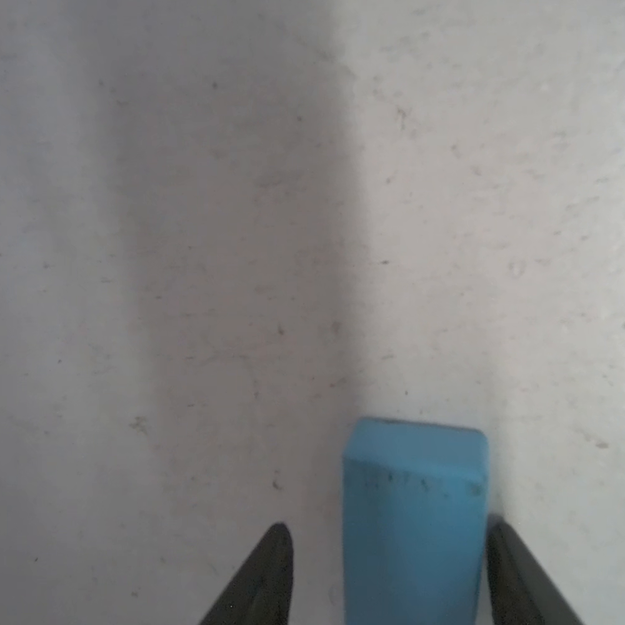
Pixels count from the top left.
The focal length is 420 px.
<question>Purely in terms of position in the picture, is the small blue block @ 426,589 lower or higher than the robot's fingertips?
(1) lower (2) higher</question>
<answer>(1) lower</answer>
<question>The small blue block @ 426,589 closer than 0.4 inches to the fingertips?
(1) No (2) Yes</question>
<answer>(1) No</answer>
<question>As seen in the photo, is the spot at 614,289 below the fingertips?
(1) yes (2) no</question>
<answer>(2) no</answer>
